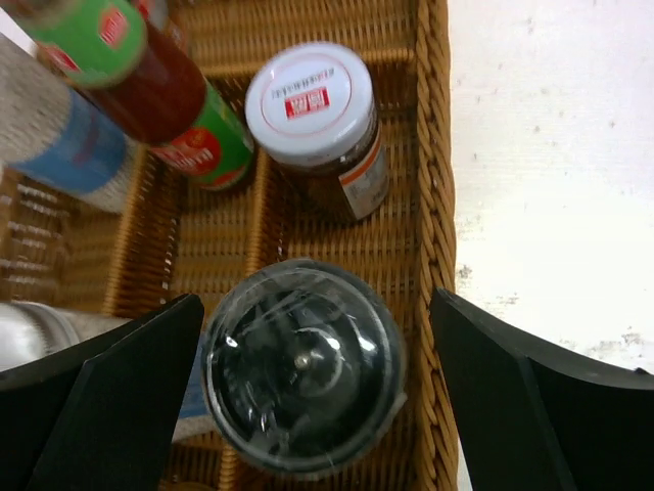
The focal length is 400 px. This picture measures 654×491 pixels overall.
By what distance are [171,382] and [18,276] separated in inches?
8.81

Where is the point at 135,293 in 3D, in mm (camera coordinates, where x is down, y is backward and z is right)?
(27, -248, -120)

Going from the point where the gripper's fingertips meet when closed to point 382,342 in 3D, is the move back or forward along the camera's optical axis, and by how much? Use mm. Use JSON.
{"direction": "back", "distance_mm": 28}

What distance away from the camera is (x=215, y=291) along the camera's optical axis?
275 millimetres

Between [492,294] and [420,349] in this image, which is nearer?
[420,349]

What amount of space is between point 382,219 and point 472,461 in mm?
173

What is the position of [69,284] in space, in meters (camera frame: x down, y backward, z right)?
(0.027, -0.299, -0.194)

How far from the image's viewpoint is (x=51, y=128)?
0.708ft

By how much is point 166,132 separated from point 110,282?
0.310 feet

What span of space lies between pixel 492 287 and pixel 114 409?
21.7 centimetres

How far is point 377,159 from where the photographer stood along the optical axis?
217 millimetres

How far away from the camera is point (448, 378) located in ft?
0.419

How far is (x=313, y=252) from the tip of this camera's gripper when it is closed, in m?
0.118

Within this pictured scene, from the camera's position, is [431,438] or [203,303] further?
[203,303]

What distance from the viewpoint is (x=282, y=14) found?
32.0cm

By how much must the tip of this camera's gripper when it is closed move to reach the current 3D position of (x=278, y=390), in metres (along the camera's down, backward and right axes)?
(0.023, 0.030, -0.010)

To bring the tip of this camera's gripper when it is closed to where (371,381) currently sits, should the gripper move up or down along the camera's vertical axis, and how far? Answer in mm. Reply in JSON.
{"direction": "down", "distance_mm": 19}

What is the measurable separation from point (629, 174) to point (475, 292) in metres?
0.121

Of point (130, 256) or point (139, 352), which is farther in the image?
point (130, 256)

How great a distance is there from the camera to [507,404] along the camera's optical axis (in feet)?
0.280

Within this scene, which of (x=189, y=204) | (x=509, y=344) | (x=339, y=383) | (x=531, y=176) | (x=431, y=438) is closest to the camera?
(x=509, y=344)

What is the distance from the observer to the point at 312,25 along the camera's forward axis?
1.024ft

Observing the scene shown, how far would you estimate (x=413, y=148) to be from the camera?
0.270 metres

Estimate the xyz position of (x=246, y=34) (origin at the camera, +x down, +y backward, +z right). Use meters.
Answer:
(-0.174, -0.324, -0.067)

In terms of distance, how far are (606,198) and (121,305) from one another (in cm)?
30.1

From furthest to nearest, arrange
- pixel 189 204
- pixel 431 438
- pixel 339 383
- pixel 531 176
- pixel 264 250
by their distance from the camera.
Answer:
pixel 189 204 → pixel 531 176 → pixel 264 250 → pixel 431 438 → pixel 339 383

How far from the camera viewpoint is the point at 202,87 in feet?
0.692
